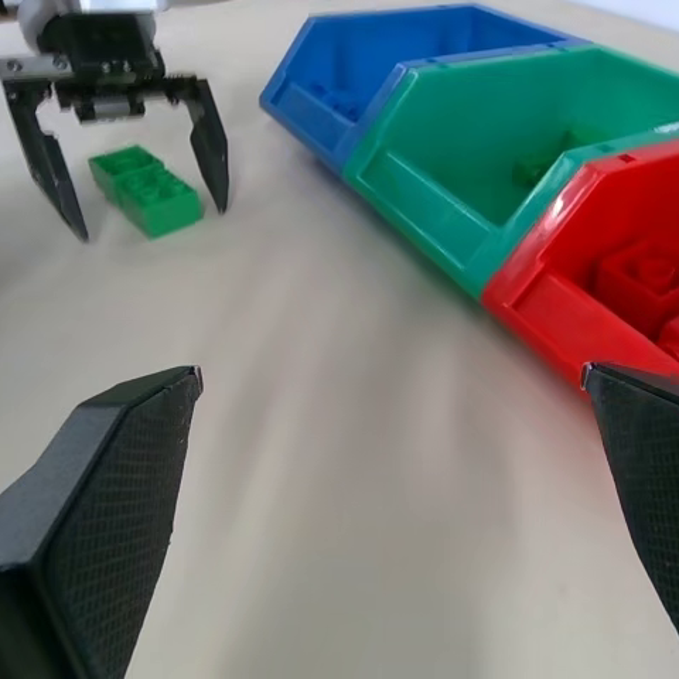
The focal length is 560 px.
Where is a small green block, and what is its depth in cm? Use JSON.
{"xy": [111, 169], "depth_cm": 31.4}
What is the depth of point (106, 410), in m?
0.072
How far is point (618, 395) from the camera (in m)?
0.090
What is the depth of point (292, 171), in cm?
35.3
